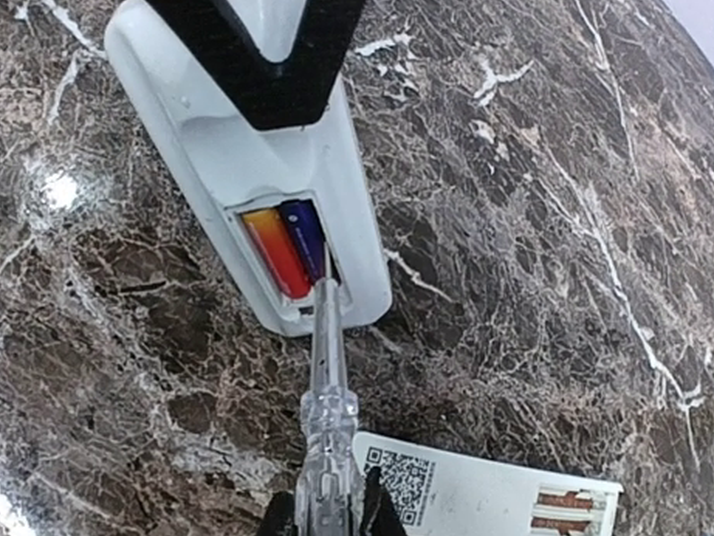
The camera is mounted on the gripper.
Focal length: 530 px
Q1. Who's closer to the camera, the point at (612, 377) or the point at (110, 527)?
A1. the point at (110, 527)

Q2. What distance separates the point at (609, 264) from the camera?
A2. 28.7 centimetres

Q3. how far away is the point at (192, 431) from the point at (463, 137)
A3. 19.2 centimetres

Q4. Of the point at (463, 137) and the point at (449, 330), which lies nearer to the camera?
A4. the point at (449, 330)

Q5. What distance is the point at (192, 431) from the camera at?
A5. 17.8 centimetres

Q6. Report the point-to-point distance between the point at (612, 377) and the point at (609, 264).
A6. 6.6 centimetres

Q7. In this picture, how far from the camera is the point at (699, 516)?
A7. 27.2 centimetres

